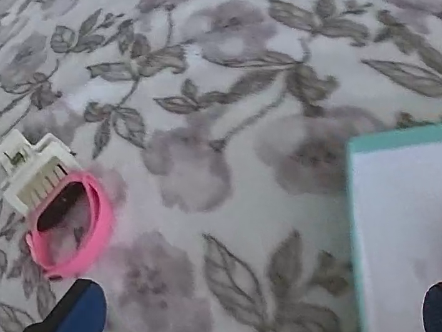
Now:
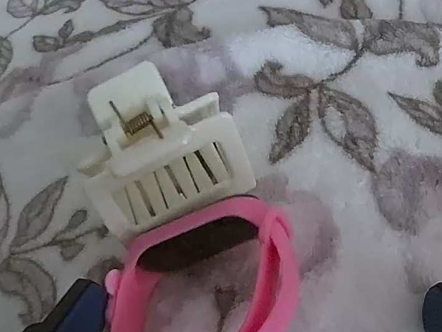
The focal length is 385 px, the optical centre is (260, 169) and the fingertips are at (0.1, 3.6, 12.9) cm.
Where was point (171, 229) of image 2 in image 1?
[45, 205]
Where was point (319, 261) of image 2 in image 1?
[117, 202]
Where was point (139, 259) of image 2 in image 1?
[37, 225]
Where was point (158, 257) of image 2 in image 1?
[44, 221]
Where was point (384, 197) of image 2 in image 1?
[148, 159]
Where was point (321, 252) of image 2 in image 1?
[119, 197]
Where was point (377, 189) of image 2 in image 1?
[145, 156]
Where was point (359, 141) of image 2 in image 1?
[135, 133]
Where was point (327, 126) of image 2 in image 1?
[117, 130]
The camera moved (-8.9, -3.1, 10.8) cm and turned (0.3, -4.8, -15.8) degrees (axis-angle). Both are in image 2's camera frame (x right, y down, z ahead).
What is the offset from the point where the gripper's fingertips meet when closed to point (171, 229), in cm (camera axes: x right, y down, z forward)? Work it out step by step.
In image 1: (45, 205)
Lens distortion: too large to triangulate
Estimated depth ≈ 11.2 cm
Right of the camera = (x − centre x) × depth ÷ focal length = (171 − 260) × 11.2 ÷ 385 = -2.6 cm
Down from the camera = (y − centre y) × depth ÷ focal length = (229 − 169) × 11.2 ÷ 385 = 1.7 cm
Offset = (right, down, depth) − fingertips = (-2.6, 1.7, 11.2) − (0.1, 3.6, 12.9) = (-2.7, -1.9, -1.7) cm
Is that point where the fingertips would close? no
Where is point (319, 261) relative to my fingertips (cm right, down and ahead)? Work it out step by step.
In image 1: (117, 202)
Lens distortion: too large to triangulate
Estimated depth ≈ 12.1 cm
Right of the camera = (x − centre x) × depth ÷ focal length = (319 − 260) × 12.1 ÷ 385 = 1.9 cm
Down from the camera = (y − centre y) × depth ÷ focal length = (261 − 169) × 12.1 ÷ 385 = 2.9 cm
Offset = (right, down, depth) − fingertips = (1.9, 2.9, 12.1) − (0.1, 3.6, 12.9) = (1.8, -0.7, -0.8) cm
Is that point where the fingertips would close? yes
